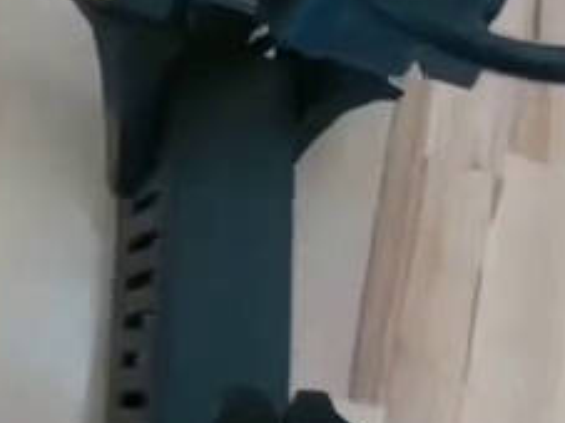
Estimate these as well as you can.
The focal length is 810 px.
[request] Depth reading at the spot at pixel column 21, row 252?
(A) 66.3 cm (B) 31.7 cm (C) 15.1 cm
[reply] (B)
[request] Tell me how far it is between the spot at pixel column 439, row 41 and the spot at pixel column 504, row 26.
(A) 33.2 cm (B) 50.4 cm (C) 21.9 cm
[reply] (C)
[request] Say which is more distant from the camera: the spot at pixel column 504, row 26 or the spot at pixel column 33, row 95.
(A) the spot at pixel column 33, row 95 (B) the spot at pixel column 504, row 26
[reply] (B)
